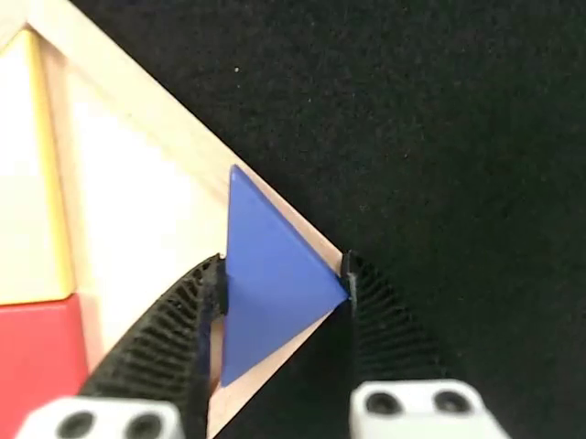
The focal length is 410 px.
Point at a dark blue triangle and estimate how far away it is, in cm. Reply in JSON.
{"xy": [265, 271], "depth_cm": 11.7}
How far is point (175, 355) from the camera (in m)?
0.089
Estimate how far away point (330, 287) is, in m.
0.118
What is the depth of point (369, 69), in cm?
12.6
